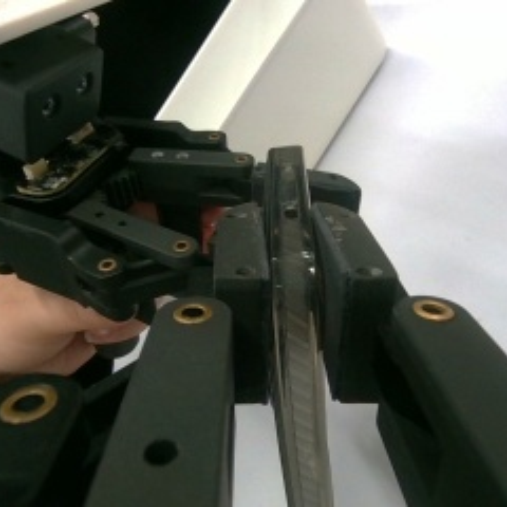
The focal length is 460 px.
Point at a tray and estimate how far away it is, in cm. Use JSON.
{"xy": [282, 72], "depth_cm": 30.4}
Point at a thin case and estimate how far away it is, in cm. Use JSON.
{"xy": [296, 421], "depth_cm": 8.8}
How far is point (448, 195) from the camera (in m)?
0.276
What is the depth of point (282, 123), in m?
0.321
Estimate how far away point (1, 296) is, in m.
0.209
